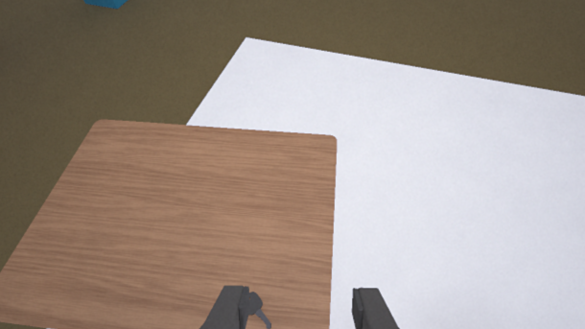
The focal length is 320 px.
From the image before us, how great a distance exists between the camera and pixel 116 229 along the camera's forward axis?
1.277 ft

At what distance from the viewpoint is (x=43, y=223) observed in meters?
0.396

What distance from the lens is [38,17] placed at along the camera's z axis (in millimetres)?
1816

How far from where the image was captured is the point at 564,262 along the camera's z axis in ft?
1.164

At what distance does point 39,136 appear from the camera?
1294 millimetres

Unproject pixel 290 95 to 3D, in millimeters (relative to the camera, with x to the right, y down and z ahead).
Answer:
(-4, -113, 520)

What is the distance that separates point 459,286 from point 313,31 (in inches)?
61.52

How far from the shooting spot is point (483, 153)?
44.2cm

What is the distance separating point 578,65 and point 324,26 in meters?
1.195

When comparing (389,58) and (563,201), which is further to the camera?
(389,58)

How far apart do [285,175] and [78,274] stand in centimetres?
26.7

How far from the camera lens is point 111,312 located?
13.21 inches

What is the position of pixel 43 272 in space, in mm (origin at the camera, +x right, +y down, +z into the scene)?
(-284, 124, 361)

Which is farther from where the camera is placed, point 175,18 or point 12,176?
point 175,18

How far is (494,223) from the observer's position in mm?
383

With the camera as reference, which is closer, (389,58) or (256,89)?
(256,89)

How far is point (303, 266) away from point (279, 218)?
0.215 feet
